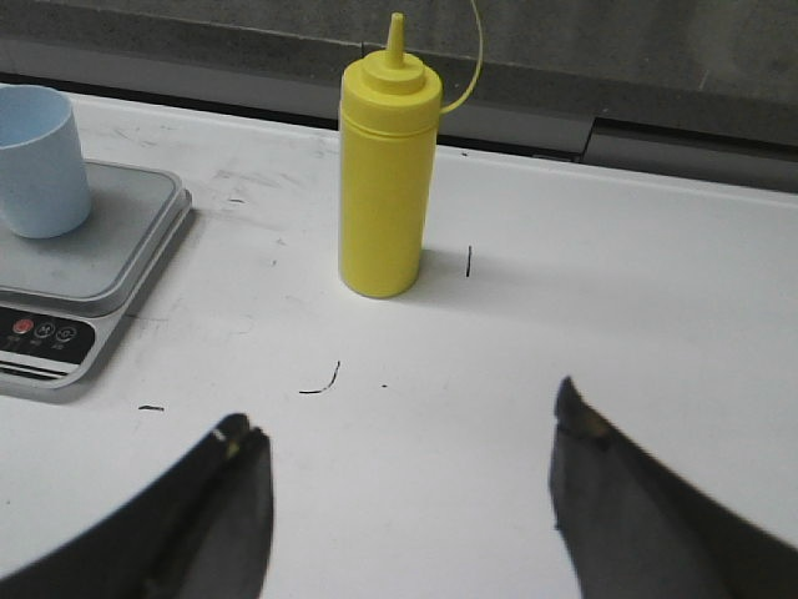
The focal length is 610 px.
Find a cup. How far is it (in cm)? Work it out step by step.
Location: (45, 200)
Edge pixels: (45, 87), (45, 237)
Size in the image = 237 − 87 = 150 px
Physical size ≈ 10.0 cm
Depth = focal length × physical size / size in the image = 610 × 10.0 / 150 = 40.7 cm
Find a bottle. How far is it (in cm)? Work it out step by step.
Location: (392, 94)
Edge pixels: (340, 152), (433, 158)
Size in the image = √((433 − 340)² + (158 − 152)²) = 93 px
Physical size ≈ 5.9 cm
Depth = focal length × physical size / size in the image = 610 × 5.9 / 93 = 38.7 cm
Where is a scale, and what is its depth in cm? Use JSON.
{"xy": [70, 286], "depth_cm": 40.9}
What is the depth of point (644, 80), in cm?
53.9
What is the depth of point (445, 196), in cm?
55.8
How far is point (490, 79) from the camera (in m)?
0.55
